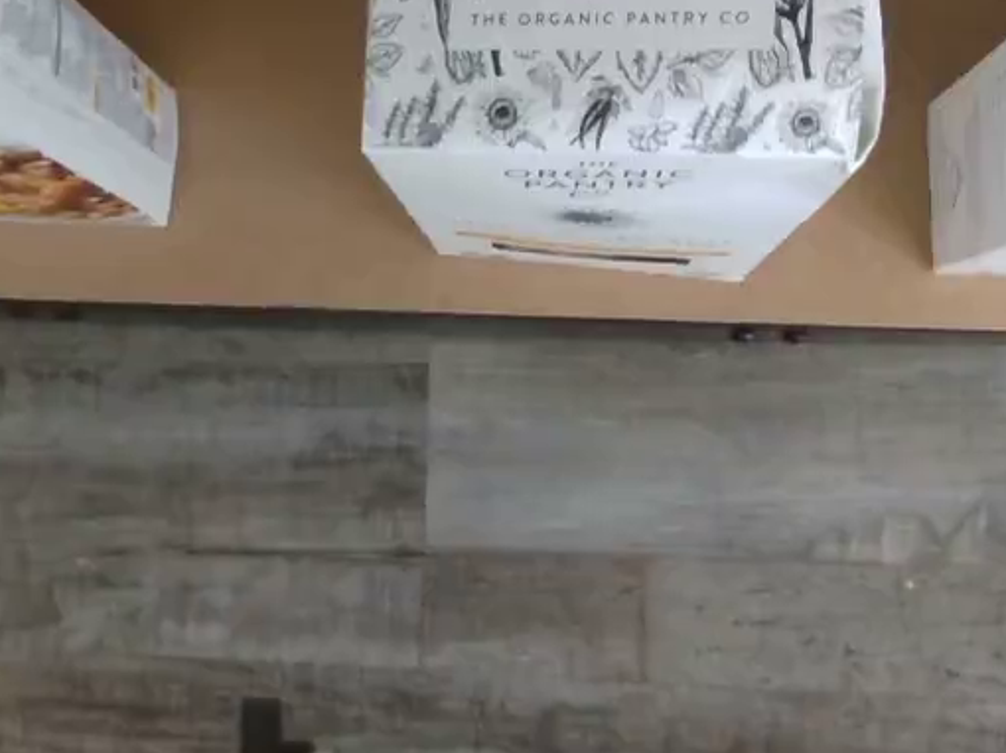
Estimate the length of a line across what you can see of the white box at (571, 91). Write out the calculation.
Real size: about 12.3 cm
Opposite edges: (367, 84), (882, 103)
Size in pixels = sqrt((882 - 367)^2 + (103 - 84)^2) = 515 px
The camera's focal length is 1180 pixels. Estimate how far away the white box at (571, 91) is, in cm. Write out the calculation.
Depth = focal length * real size / size in pixels = 1180 * 12.3 / 515 = 28.2 cm
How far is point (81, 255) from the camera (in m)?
0.49
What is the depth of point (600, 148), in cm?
28.9
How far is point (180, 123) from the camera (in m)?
0.49
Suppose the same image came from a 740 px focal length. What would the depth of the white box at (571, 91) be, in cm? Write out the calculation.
Depth = focal length * real size / size in pixels = 740 * 12.3 / 515 = 17.7 cm
